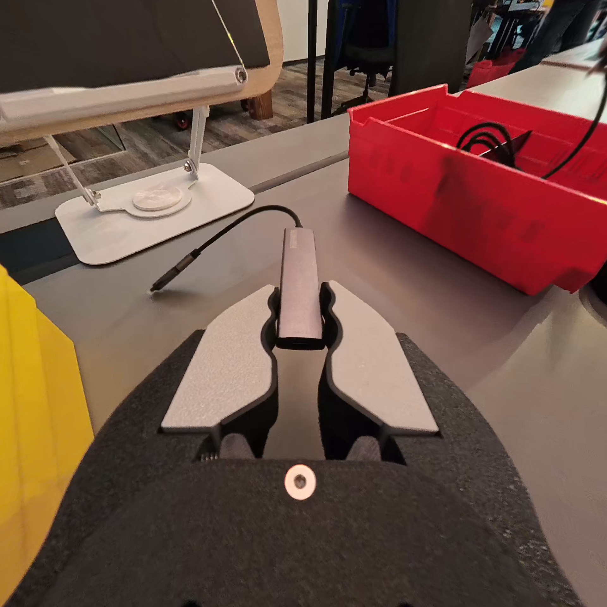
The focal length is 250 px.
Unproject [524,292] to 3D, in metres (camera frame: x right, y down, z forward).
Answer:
(0.228, -0.011, 0.263)

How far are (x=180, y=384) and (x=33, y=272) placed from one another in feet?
1.056

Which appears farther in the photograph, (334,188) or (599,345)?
(334,188)

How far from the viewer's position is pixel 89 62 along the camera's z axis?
190 millimetres

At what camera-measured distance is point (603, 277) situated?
26.7cm

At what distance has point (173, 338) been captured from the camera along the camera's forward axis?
22.3 centimetres

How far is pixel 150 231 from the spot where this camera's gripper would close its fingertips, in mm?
261

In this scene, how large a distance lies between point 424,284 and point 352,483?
0.846ft

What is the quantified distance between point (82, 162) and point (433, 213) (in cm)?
276.6

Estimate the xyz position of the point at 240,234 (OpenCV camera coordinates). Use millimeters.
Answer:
(-78, -86, 318)

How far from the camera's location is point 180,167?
1.365 ft

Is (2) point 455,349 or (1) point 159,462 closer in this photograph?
(1) point 159,462

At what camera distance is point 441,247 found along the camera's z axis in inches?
12.19

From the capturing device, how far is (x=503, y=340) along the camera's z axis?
0.229 metres

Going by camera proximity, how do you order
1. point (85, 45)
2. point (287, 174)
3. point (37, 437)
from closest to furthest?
point (37, 437)
point (85, 45)
point (287, 174)

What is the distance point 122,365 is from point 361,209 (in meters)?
0.332

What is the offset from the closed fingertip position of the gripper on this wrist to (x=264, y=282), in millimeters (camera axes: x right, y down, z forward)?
(-40, -14, 124)

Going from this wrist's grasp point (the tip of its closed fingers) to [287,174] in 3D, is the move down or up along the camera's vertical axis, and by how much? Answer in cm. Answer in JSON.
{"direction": "up", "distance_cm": 20.5}

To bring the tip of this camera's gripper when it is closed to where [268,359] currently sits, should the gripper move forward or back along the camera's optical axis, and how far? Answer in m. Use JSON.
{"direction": "back", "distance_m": 0.062}

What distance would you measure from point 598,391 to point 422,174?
0.247m

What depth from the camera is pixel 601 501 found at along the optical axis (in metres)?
0.158

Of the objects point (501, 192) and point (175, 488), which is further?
point (501, 192)

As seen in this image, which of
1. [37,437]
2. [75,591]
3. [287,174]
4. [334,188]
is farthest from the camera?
[287,174]

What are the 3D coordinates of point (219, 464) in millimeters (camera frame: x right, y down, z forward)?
(-17, 33, 52)

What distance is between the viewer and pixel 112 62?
19.7 cm

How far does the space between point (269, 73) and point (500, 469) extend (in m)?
0.370

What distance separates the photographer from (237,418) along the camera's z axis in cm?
6.5
